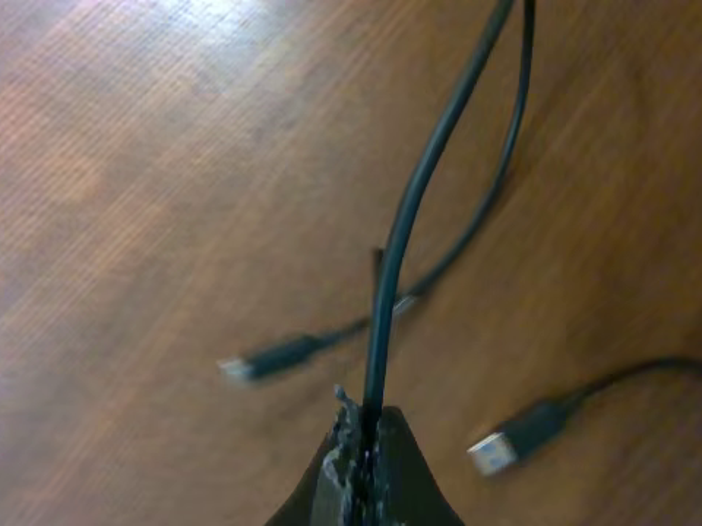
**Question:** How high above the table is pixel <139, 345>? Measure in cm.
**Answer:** 0.0

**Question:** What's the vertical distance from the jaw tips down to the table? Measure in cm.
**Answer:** 9.8

